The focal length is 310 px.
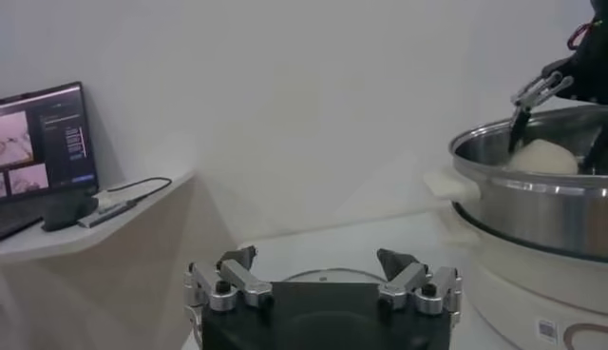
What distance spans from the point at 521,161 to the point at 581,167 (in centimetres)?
7.7

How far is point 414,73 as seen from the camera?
639mm

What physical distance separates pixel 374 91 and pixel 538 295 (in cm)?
46.6

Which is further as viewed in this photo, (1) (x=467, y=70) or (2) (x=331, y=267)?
(1) (x=467, y=70)

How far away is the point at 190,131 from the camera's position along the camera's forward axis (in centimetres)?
73.0

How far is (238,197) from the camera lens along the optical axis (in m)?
0.76

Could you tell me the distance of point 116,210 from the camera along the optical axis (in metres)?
0.49

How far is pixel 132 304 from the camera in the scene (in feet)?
2.91

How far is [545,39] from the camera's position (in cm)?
59.1

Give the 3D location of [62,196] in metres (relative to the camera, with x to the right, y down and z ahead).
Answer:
(-0.577, 0.048, 0.733)

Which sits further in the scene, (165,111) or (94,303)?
(94,303)

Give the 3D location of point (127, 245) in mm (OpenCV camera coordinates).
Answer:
(-478, 187, 834)

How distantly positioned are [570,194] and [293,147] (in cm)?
52.8

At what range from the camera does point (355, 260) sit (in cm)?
59.4

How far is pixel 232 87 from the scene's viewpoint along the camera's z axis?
69.2 centimetres

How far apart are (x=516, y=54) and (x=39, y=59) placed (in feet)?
3.43

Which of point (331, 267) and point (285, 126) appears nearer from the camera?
point (331, 267)
